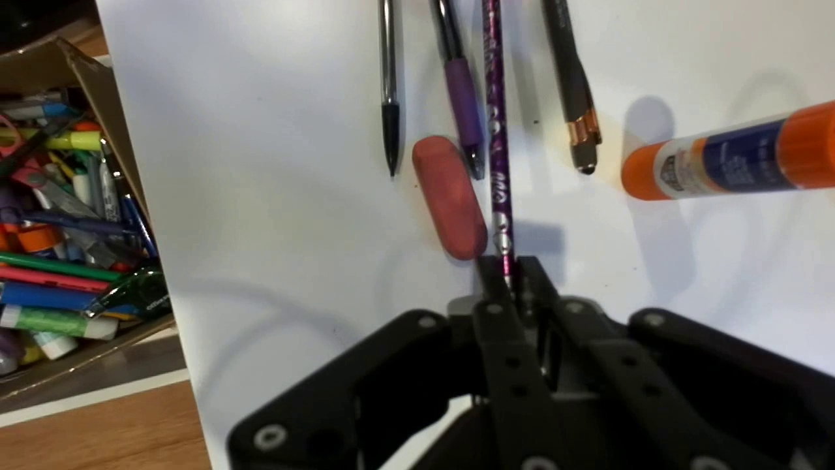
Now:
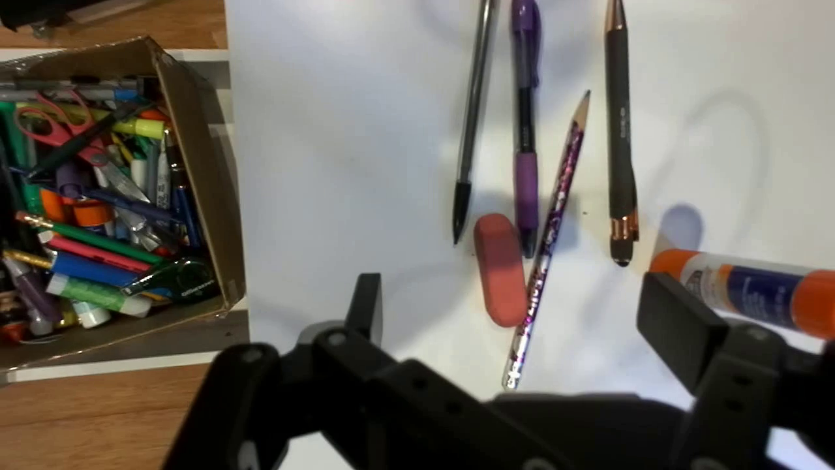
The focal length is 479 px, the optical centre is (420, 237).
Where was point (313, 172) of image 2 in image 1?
[214, 117]
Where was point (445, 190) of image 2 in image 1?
[370, 118]
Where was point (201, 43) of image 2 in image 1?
hidden
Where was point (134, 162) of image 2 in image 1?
[76, 178]
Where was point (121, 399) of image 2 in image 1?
[132, 439]
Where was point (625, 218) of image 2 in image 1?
[581, 118]
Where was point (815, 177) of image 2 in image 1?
[791, 44]
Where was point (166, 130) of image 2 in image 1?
[102, 140]
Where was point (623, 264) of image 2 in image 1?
[589, 170]
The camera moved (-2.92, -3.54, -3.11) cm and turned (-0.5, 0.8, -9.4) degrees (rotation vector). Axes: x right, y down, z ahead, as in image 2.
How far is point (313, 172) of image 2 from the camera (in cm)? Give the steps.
Match in image 1: (214, 117)
Lens distortion: small
Without the rotation = (214, 117) rotated by (0.5, -0.8, 9.4) degrees = (228, 79)
Parallax in y = 79 - 172 = -93 px
Pixels from centre = 79 - 237 = -158 px
Depth = (focal length × move down - pixels from centre × move ahead) / parallax = (479 × (-3.54) - (-158) × (-3.11)) / (-93) = (-1695.66 - 491.38) / (-93) = -2187.04 / (-93) = 23.5 cm
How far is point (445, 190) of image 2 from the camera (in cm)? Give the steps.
Match in image 1: (370, 118)
Lens distortion: small
Without the rotation = (370, 118) rotated by (0.5, -0.8, 9.4) degrees = (384, 106)
Parallax in y = 106 - 190 = -84 px
Pixels from centre = 106 - 237 = -131 px
Depth = (focal length × move down - pixels from centre × move ahead) / parallax = (479 × (-3.54) - (-131) × (-3.11)) / (-84) = (-1695.66 - 407.41) / (-84) = -2103.07 / (-84) = 25.0 cm
